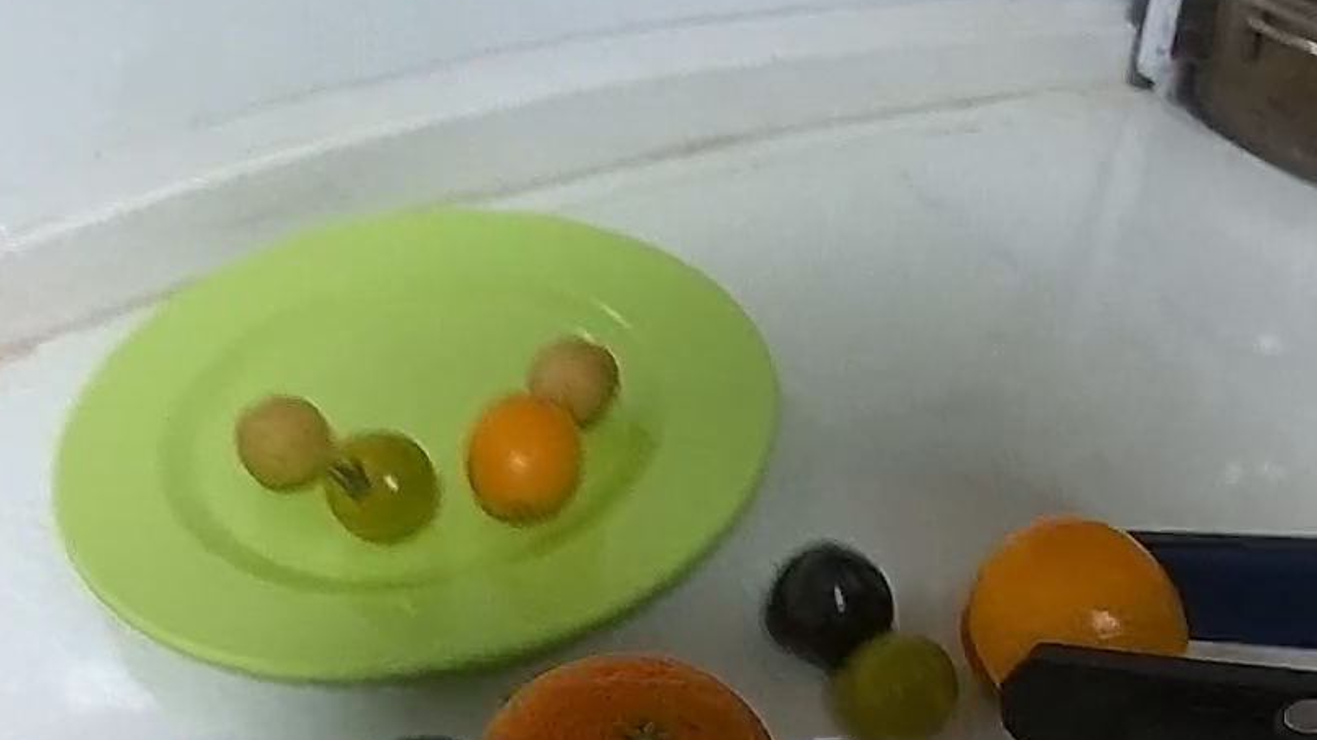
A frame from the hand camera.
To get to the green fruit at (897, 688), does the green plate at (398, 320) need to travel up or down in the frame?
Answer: down
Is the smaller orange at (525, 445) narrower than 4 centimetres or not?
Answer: Yes
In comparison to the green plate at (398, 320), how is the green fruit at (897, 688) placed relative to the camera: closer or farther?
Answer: closer
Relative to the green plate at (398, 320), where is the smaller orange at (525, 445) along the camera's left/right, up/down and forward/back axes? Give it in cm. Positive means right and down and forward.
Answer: [5.3, 4.9, -8.3]
